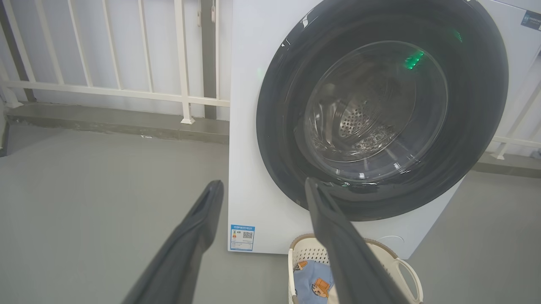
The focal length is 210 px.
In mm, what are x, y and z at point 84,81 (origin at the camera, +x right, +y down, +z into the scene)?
(-984, -347, 1090)

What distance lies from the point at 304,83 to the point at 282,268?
511 millimetres

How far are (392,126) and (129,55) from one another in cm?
121.3

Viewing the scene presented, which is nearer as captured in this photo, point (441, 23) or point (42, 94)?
point (441, 23)

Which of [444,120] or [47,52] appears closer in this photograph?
[444,120]

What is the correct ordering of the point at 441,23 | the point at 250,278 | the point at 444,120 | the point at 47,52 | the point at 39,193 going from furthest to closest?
1. the point at 47,52
2. the point at 39,193
3. the point at 250,278
4. the point at 444,120
5. the point at 441,23

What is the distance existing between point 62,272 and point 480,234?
4.631ft

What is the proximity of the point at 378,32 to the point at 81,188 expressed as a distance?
108.5cm

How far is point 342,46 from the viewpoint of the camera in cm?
36.3

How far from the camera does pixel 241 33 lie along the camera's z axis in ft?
1.155

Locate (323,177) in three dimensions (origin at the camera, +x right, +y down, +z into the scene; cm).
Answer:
(12.6, 7.3, 48.2)

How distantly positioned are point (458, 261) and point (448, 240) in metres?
0.092

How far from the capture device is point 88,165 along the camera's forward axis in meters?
0.938

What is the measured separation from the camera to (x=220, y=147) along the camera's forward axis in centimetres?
119.5

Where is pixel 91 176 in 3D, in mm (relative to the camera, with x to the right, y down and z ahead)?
(-751, 130, 874)

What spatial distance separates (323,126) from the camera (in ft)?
1.534

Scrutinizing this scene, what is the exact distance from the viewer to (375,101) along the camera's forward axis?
1.461 ft

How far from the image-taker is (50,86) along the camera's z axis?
1.076 metres

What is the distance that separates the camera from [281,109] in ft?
1.308

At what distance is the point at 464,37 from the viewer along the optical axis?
329mm

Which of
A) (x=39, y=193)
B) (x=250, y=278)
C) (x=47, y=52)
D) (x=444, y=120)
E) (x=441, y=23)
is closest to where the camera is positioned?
(x=441, y=23)

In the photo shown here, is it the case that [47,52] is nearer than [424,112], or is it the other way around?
[424,112]

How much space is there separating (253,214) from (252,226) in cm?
4.1
